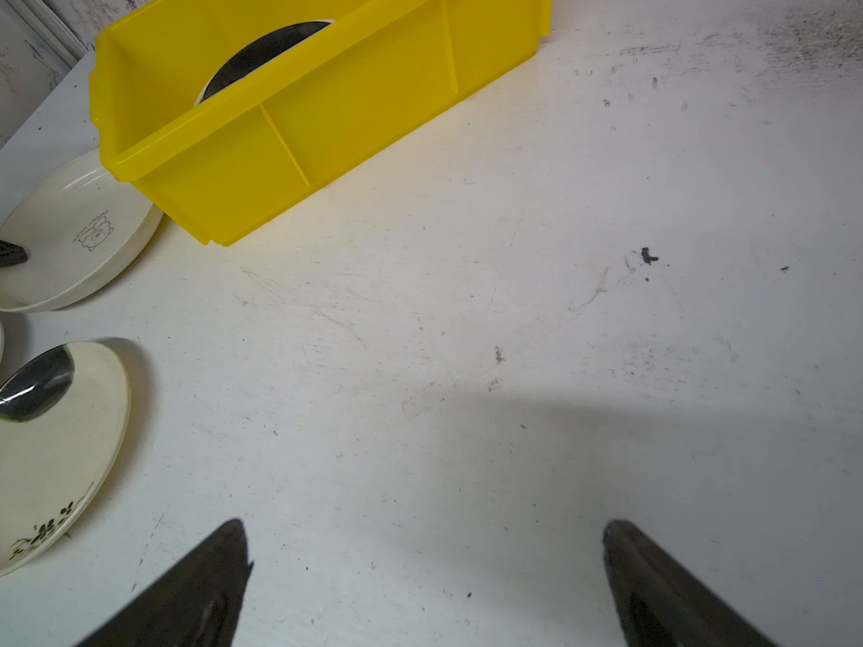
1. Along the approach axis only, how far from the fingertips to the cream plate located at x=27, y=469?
14.1 cm
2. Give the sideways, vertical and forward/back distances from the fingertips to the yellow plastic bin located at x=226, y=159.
Left 13.9 cm, up 6.9 cm and forward 23.2 cm
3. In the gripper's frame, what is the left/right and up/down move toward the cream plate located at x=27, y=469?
Left 28.8 cm and down 12.2 cm
